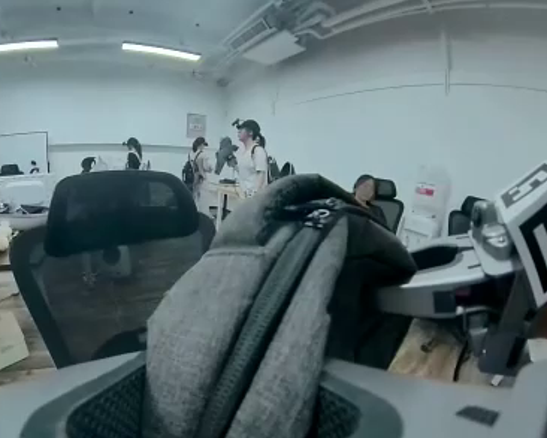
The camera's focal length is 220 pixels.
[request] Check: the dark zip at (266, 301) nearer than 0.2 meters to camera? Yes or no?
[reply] Yes
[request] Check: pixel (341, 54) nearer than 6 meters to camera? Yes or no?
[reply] Yes
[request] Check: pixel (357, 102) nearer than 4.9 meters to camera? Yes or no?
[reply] Yes
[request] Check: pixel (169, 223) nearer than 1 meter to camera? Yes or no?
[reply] Yes
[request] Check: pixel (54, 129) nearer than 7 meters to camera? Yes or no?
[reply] Yes
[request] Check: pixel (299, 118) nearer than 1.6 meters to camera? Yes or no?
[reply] No
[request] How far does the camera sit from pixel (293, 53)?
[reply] 3.16 meters
